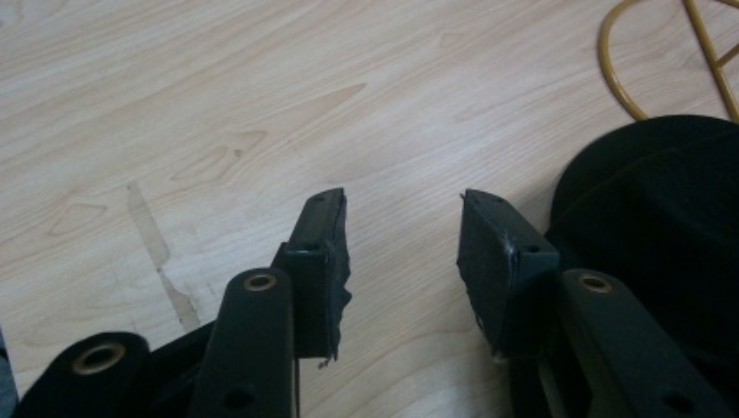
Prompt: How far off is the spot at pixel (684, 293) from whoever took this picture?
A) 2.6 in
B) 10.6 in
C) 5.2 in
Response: C

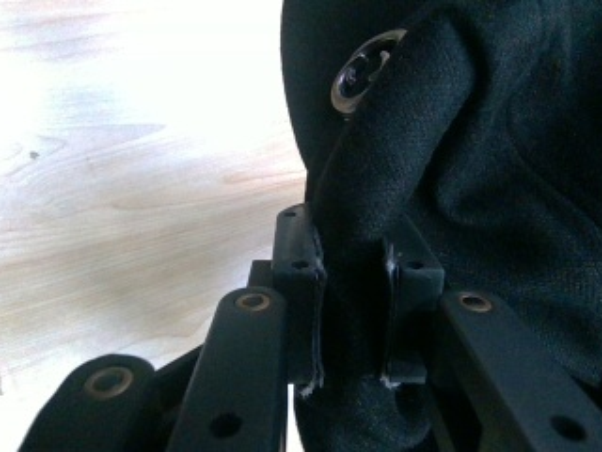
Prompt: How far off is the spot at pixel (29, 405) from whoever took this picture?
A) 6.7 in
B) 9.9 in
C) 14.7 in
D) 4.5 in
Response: B

